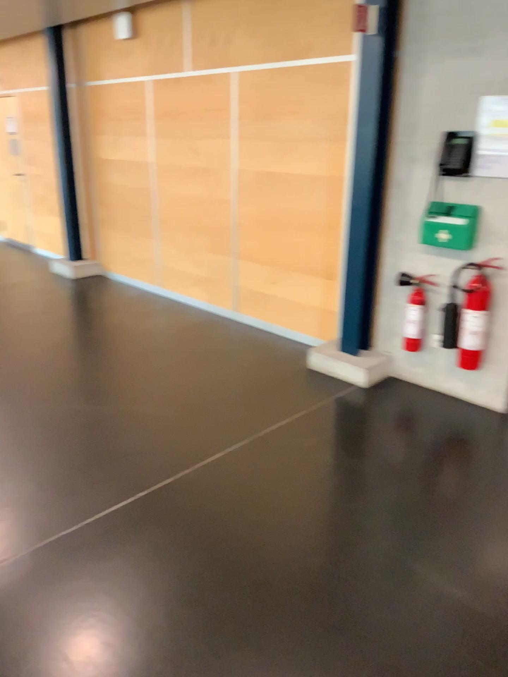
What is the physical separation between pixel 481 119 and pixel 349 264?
115cm

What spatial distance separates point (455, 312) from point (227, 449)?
1.67 meters

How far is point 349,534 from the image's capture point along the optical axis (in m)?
2.37

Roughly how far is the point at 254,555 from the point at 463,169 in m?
2.42

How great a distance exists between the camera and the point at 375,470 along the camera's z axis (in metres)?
2.82

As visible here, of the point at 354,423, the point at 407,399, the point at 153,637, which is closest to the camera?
the point at 153,637

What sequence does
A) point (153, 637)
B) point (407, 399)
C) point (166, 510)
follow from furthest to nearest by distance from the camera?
1. point (407, 399)
2. point (166, 510)
3. point (153, 637)

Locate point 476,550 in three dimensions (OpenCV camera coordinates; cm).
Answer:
(91, 89, 228)

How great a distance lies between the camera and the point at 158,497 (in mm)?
2594

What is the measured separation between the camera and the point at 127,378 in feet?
12.6

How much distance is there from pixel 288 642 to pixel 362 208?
8.48 feet

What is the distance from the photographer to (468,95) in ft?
10.3

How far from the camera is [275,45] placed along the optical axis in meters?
3.97

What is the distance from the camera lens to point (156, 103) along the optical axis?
4965 millimetres

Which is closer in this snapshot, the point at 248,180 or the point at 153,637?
the point at 153,637

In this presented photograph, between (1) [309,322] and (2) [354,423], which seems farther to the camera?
(1) [309,322]

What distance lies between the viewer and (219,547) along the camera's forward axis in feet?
7.49

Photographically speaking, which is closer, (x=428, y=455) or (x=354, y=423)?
(x=428, y=455)

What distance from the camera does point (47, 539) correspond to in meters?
2.31

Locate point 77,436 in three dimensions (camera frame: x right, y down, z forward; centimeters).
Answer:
(-98, 58, 310)

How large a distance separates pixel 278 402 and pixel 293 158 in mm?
1883

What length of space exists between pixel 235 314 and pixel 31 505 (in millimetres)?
2736

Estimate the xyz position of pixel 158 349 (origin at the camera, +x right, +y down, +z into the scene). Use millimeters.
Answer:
(-733, 140, 4355)
